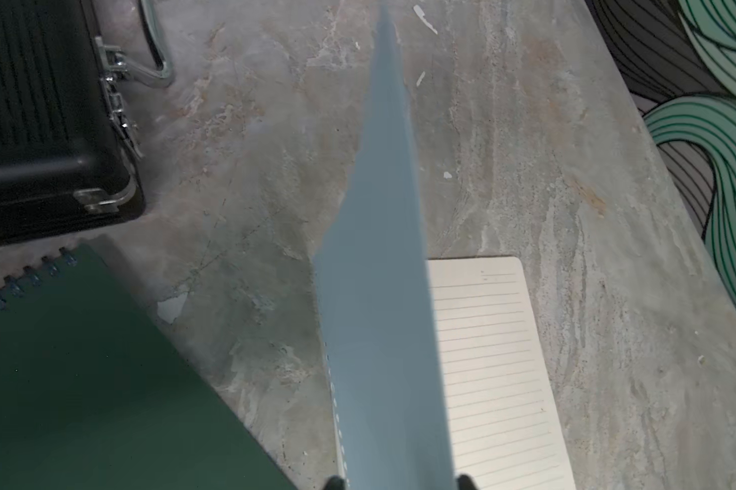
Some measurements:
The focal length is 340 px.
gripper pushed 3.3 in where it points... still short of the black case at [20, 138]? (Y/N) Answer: Y
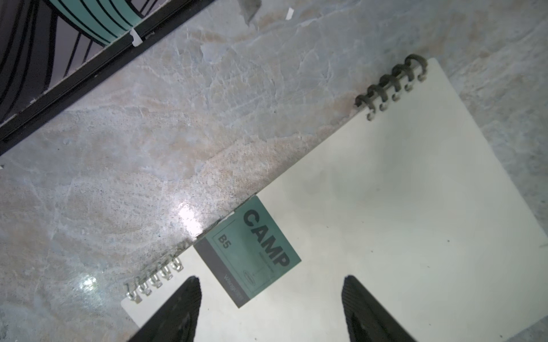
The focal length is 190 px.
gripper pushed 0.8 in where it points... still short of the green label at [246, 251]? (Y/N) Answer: Y
